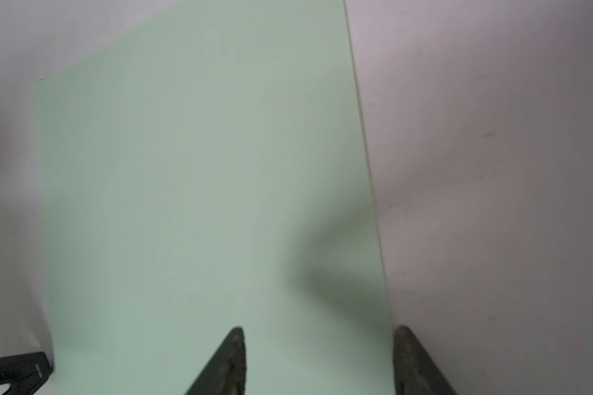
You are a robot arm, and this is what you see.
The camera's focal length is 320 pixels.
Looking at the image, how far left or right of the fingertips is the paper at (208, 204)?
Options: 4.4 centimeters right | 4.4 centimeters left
4.4 centimeters left
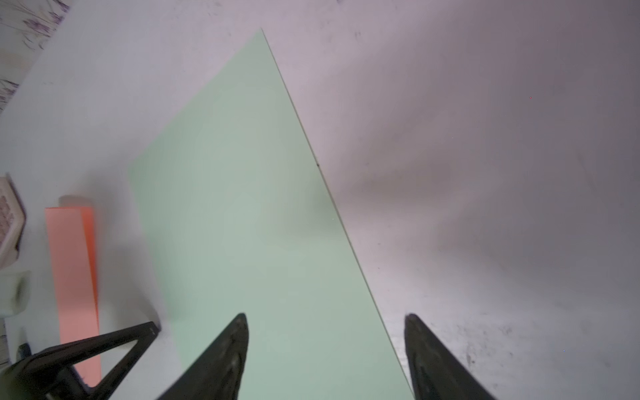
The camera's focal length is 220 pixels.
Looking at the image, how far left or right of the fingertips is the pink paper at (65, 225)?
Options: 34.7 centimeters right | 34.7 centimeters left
34.7 centimeters left
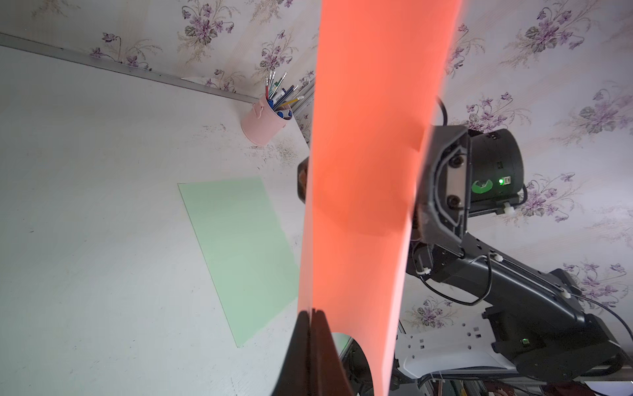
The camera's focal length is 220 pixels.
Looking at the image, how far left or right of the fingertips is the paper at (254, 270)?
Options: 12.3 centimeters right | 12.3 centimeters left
12.3 centimeters left
